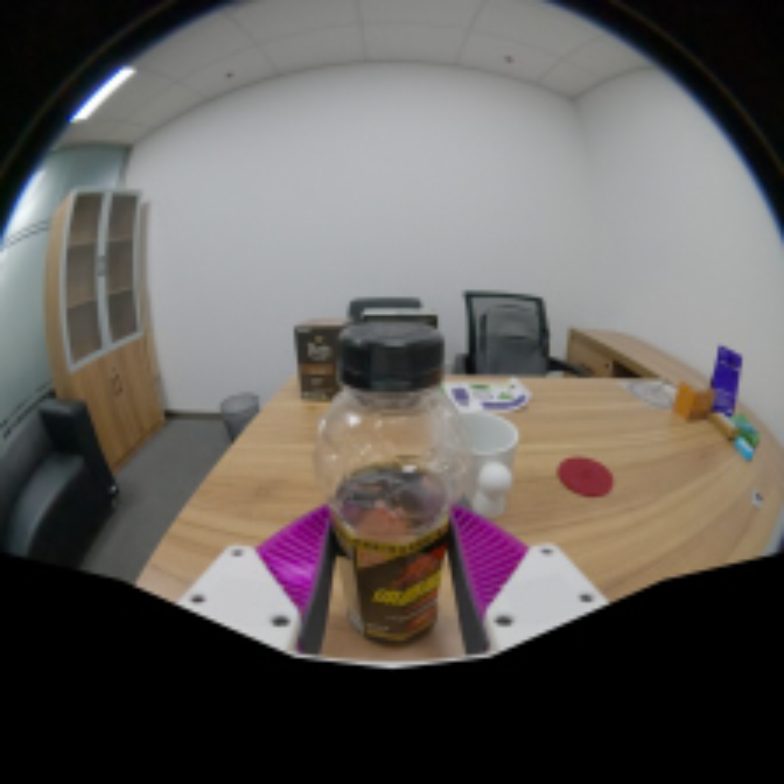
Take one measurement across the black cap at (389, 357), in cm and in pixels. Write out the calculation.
Physical size ≈ 3.3 cm
Edge pixels: (341, 357), (442, 357)
Apparent size = 442 − 341 = 101 px
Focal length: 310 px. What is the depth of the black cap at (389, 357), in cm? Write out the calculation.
Depth = focal length × physical size ÷ apparent size = 310 × 3.3 ÷ 101 = 10.1 cm
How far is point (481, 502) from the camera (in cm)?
27.2
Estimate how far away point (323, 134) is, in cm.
129.9
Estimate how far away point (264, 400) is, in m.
1.907
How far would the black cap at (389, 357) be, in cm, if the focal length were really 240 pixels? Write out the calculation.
Depth = focal length × physical size ÷ apparent size = 240 × 3.3 ÷ 101 = 7.8 cm
